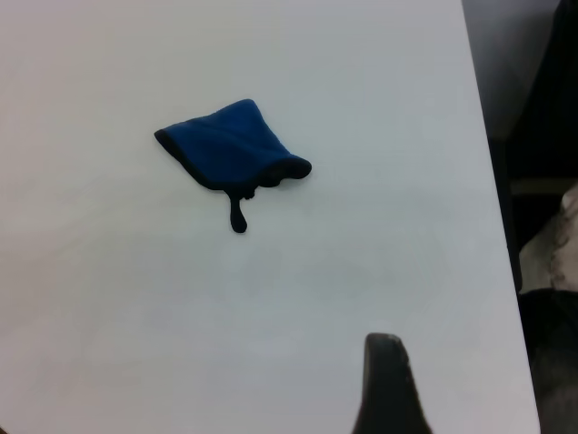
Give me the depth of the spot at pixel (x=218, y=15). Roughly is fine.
Somewhere near 67 centimetres.

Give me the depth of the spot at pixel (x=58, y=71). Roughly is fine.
Somewhere near 62 centimetres.

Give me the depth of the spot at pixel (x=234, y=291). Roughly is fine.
Somewhere near 50 centimetres.

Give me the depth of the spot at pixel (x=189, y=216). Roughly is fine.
Somewhere near 54 centimetres.

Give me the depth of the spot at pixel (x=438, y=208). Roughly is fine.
Somewhere near 54 centimetres.

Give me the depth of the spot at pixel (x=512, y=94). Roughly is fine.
Somewhere near 106 centimetres.

